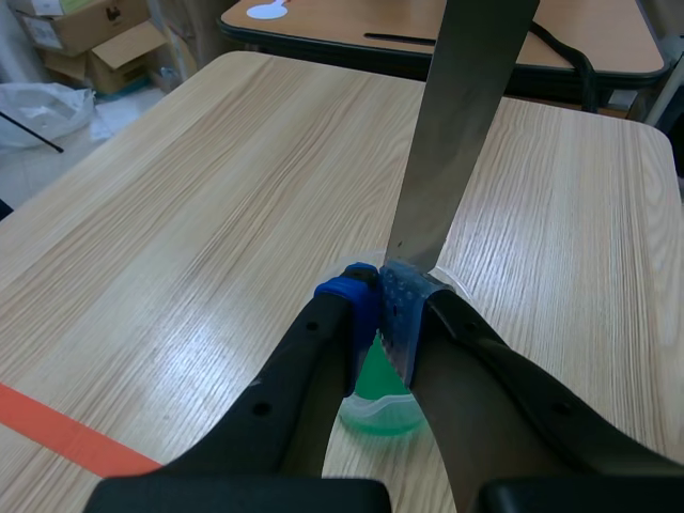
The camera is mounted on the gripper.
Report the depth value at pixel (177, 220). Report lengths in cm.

I'd say 39.4 cm.

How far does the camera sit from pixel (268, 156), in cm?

45.6 cm, roughly.

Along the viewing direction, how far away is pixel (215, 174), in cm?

43.7 cm or so.

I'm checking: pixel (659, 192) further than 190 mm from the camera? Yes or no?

yes

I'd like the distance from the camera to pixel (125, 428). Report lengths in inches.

Estimated at 10.6 in.

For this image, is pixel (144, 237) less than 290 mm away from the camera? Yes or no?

no

